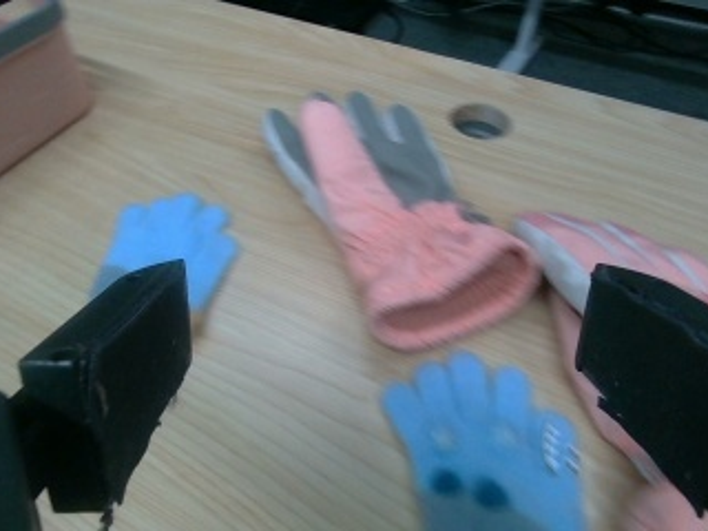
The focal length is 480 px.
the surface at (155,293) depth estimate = 0.08 m
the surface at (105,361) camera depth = 0.06 m
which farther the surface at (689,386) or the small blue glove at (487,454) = The small blue glove at (487,454)
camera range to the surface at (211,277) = 0.29 m
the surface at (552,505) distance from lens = 0.21 m
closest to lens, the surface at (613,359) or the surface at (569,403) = The surface at (613,359)
